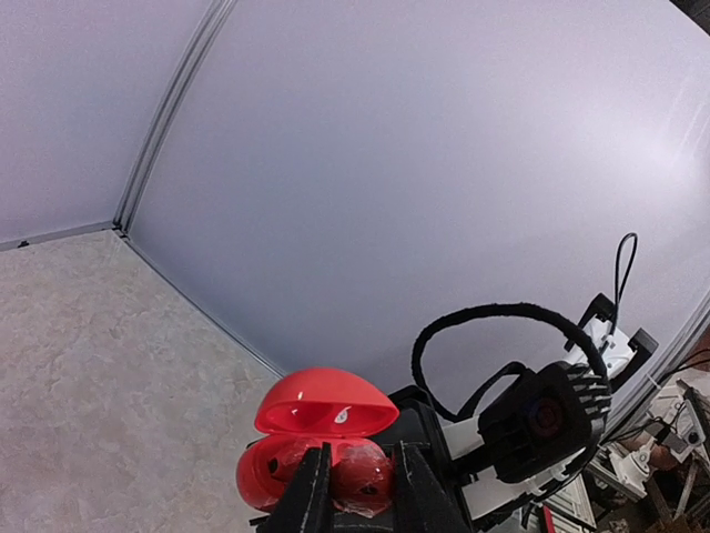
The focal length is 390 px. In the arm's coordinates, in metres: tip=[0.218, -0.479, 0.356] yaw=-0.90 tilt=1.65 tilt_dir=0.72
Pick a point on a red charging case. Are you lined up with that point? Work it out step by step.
Red charging case: at (316, 405)
Spot straight below the gripper: (361, 461)
Gap right in the picture: about -0.014 m
Gap up in the picture: about 0.015 m
Picture right, in the arm's axes = (cos(yaw), sin(yaw)) = (cos(-0.90), sin(-0.90)) = (0.622, -0.783)
Picture up, in the arm's axes = (-sin(yaw), cos(yaw)) = (0.783, 0.622)
Move = gap right * picture right + gap up * picture up = -0.014 * (0.622, -0.783) + 0.015 * (0.783, 0.622) = (0.003, 0.020) m
Target = tip + move = (0.218, -0.479) + (0.003, 0.020) = (0.221, -0.459) m
Length of the move = sqrt(0.003^2 + 0.020^2) = 0.02022 m
Lined up (within 0.02 m)? 0.02022 >= 0.02, so no
